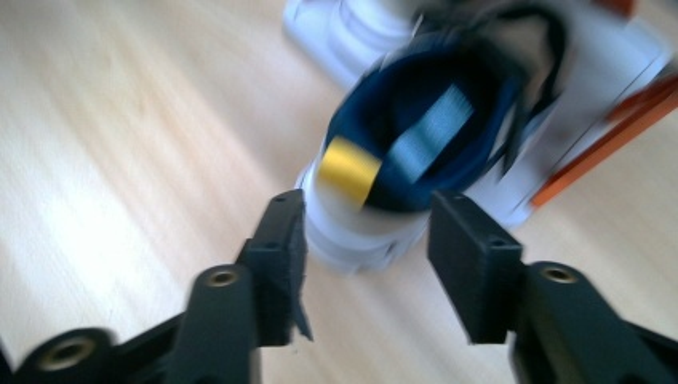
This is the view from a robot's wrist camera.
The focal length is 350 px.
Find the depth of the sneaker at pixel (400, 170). 14.5 cm.
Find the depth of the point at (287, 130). 24.8 cm.
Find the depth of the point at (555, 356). 5.4 cm.
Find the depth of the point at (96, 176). 21.9 cm.
